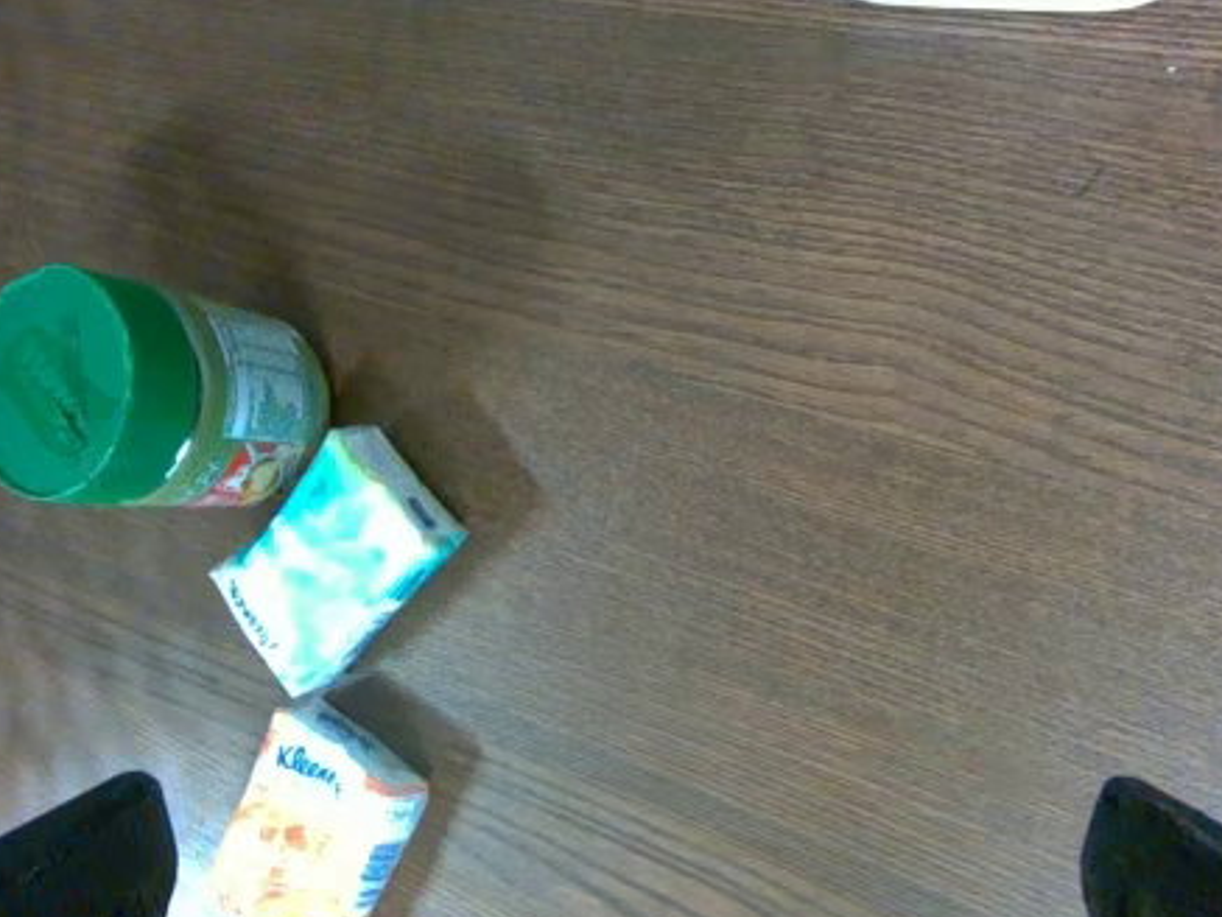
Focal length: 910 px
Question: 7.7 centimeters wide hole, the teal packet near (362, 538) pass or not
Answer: Yes.

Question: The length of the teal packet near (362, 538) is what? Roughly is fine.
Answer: 7 centimeters.

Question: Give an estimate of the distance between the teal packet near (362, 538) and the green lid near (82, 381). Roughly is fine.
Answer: 9 centimeters.

